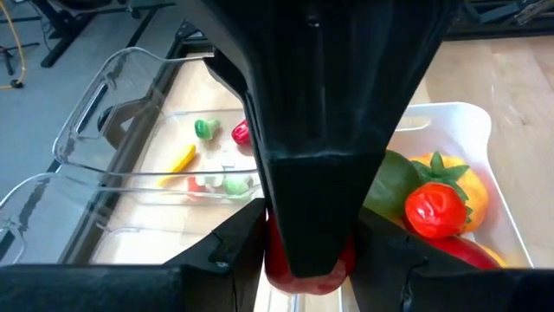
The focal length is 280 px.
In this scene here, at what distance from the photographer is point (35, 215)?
0.853ft

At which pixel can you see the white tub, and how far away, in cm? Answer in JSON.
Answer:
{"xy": [473, 139], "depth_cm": 25.5}

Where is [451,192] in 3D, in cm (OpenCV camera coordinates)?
(10.4, 2.0, 16.8)

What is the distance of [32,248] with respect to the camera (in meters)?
0.259

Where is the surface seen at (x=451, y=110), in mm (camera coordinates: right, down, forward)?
(158, -45, 256)

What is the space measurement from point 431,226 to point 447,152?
144mm

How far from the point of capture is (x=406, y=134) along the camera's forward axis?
0.279 m

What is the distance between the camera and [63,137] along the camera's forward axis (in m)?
0.274

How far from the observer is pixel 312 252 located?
0.080m

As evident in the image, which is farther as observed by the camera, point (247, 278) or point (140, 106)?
point (140, 106)

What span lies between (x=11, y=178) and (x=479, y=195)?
2.199 m

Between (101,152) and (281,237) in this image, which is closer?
(281,237)

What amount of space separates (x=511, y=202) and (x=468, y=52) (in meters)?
0.232

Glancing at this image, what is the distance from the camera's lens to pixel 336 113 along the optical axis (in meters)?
0.059

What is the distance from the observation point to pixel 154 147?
0.383 metres

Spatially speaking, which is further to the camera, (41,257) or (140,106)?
(140,106)

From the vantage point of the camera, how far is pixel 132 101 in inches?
15.04

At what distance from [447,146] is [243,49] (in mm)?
285
